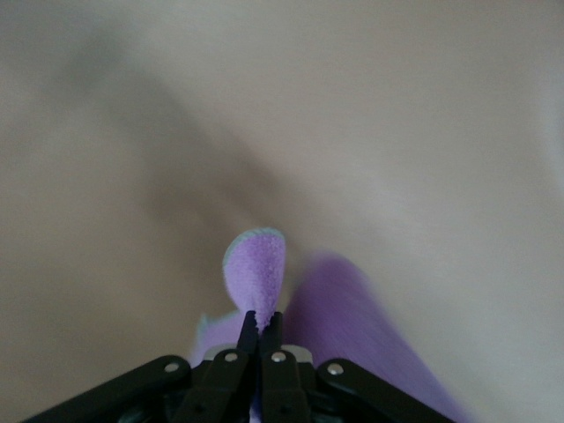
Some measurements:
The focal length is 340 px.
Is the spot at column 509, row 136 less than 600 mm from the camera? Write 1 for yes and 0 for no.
1

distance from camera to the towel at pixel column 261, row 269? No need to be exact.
Somewhere near 17 cm.

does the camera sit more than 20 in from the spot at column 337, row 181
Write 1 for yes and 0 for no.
0

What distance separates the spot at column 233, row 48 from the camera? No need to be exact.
Approximately 31 cm.

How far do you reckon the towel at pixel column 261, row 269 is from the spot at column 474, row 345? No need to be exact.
Estimated: 40 cm.

